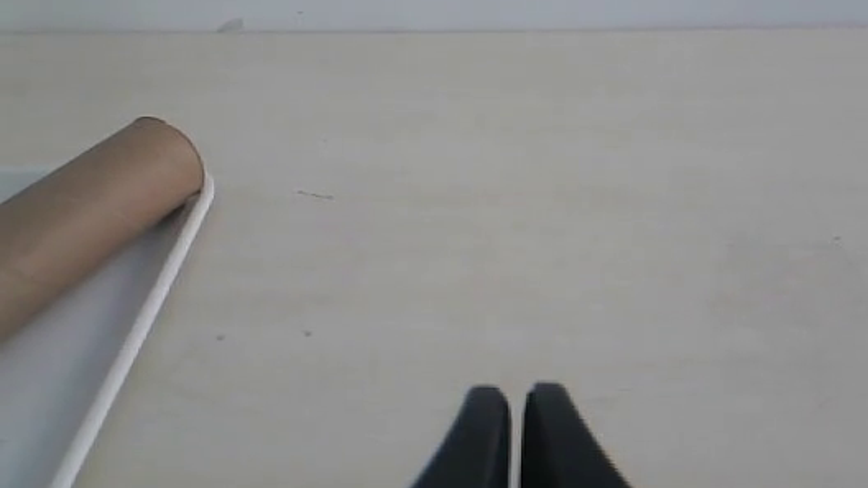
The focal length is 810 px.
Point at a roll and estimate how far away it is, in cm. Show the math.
Pixel: (115, 191)
Opposite edges: (46, 176), (108, 257)
Size in pixels = √((108 − 46)² + (257 − 176)²) = 102 px
True size ≈ 5.0 cm
Depth = focal length × true size / size in pixels = 810 × 5.0 / 102 = 39.7 cm
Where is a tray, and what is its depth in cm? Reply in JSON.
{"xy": [68, 363], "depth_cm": 36.4}
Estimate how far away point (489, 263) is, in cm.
42.1
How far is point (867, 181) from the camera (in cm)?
48.0
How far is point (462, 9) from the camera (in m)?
0.66
